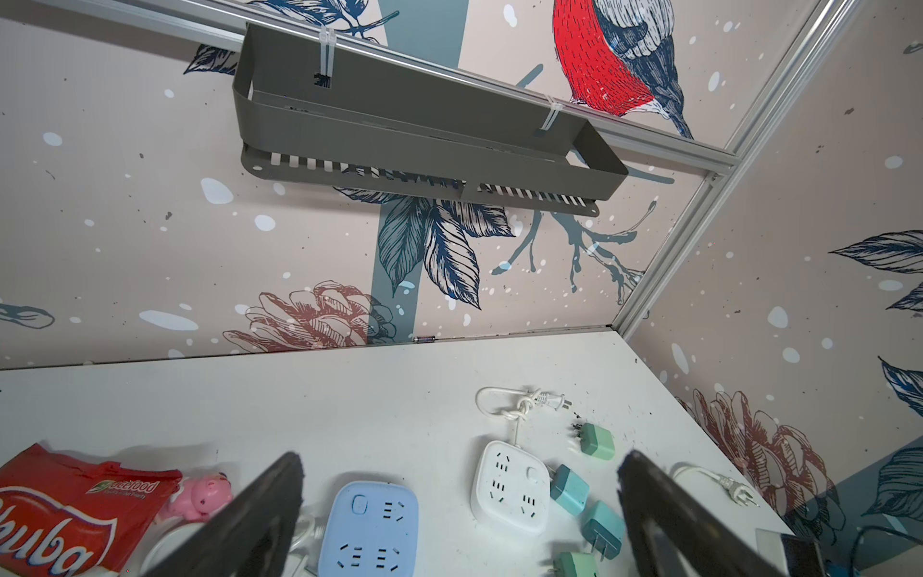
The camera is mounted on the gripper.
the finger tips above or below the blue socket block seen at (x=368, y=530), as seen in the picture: above
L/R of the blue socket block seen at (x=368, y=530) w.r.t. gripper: left
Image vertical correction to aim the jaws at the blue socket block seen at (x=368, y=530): down
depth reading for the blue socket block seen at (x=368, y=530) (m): 0.350
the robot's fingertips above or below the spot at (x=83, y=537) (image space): above
